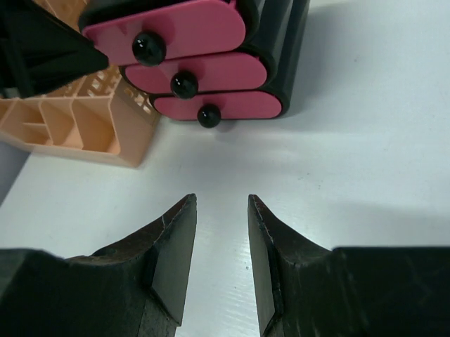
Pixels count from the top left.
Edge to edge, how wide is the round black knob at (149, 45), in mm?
approx. 29 millimeters

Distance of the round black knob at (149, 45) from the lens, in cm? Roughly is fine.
approx. 24 centimeters

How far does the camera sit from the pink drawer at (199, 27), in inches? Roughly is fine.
approx. 9 inches

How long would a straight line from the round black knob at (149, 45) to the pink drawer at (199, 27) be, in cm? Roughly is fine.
approx. 5 centimeters

